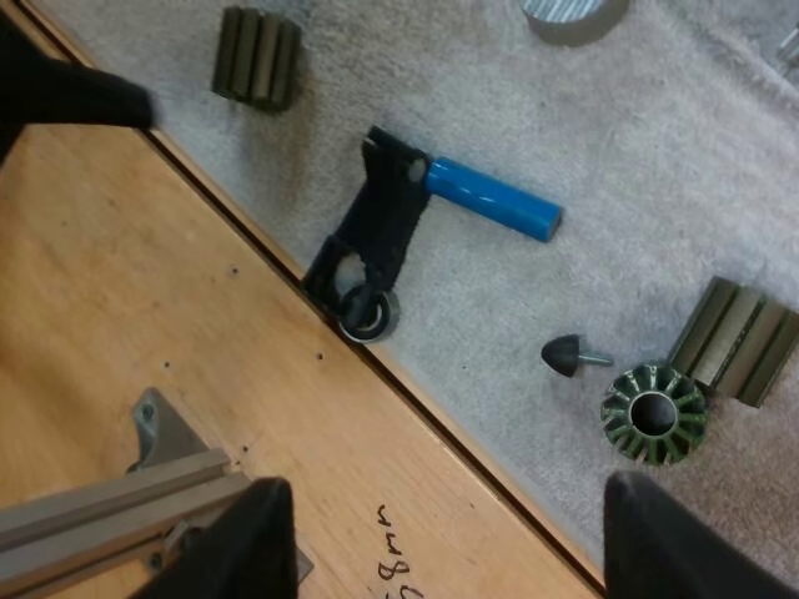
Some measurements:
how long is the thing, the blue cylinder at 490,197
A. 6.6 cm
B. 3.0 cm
A
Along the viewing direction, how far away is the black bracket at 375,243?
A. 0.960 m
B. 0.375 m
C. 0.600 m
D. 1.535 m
B
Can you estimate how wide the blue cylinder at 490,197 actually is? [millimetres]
17 mm.
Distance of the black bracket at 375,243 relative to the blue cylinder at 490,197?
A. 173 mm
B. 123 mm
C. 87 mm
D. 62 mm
D
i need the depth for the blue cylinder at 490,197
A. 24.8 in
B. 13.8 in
B
